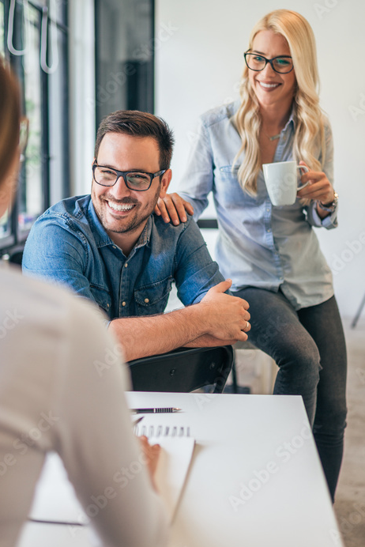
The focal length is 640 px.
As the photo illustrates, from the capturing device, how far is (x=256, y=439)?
1.05m

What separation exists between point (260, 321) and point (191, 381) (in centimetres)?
42

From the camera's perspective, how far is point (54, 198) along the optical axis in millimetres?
4718

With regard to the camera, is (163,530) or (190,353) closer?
(163,530)

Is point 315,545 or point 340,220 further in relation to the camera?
point 340,220

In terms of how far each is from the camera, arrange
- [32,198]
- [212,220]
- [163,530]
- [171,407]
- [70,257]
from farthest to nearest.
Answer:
[32,198] > [212,220] > [70,257] > [171,407] > [163,530]

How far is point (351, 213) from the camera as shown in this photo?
4842 mm

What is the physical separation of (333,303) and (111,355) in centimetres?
152

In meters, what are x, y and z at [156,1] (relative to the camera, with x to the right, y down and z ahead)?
(-0.20, -2.05, 4.69)

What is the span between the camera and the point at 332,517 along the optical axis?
2.72 ft

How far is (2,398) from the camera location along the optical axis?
54 cm

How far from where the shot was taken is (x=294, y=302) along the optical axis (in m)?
1.93

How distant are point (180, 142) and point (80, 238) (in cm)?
347

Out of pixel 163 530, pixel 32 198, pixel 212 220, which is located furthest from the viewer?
pixel 32 198

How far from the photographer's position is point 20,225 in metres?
3.79

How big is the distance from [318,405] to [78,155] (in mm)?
3564

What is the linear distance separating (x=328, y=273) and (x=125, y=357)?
0.88m

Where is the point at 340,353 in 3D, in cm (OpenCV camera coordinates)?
(47, 24, 191)

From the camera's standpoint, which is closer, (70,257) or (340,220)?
(70,257)

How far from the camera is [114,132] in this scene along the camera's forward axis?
1586 mm

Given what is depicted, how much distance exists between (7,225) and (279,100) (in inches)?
81.6

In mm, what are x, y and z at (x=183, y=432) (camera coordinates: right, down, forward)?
(2, 260, 1065)

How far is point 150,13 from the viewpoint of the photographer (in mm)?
4740
